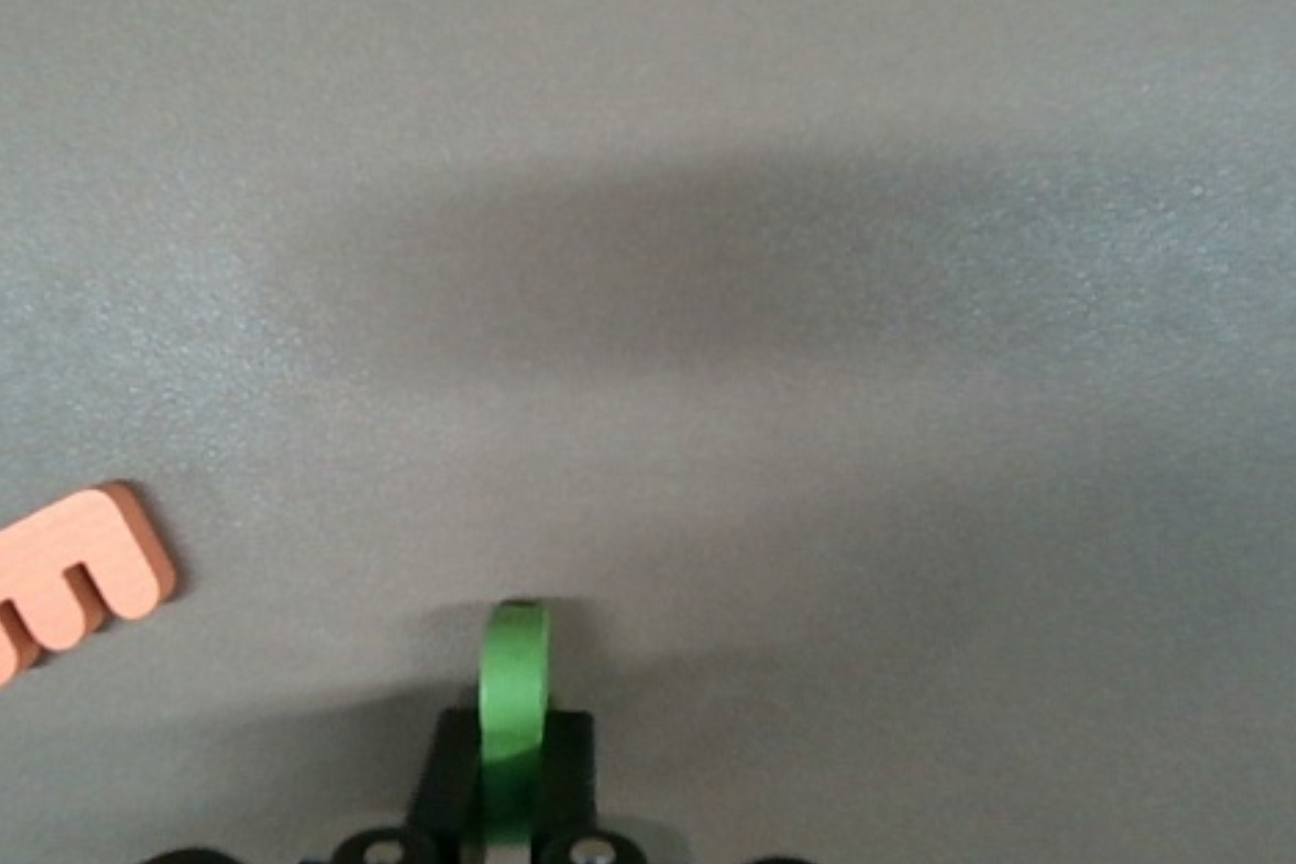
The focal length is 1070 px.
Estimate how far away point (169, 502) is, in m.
0.161
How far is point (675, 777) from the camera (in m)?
0.167
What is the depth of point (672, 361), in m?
0.161
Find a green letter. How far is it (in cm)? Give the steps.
Location: (513, 681)
Edges: (513, 603), (513, 840)
Apparent span = 840 - 603 = 237 px
Actual span ≈ 3.2 cm
Distance = focal length · actual span / apparent span = 1070 · 3.2 / 237 = 14.4 cm
